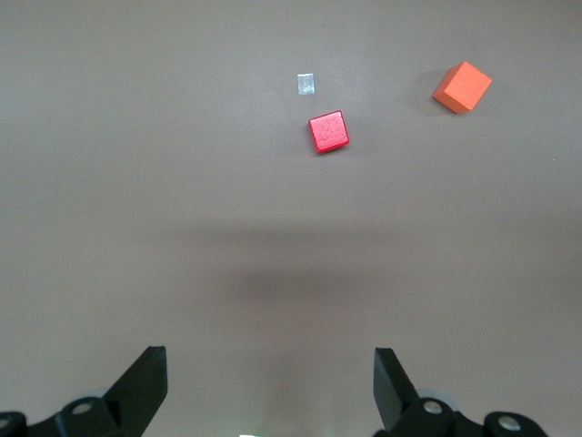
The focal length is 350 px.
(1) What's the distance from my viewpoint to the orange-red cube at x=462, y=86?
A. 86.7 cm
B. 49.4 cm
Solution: B.
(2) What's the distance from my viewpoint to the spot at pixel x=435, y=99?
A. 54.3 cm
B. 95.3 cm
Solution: A.
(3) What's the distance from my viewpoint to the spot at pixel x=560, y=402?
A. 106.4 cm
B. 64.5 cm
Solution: B.
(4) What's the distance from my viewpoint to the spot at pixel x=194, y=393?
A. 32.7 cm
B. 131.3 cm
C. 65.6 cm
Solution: C.
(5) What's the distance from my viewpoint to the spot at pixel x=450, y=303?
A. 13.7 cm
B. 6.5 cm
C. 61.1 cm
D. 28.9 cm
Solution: C.
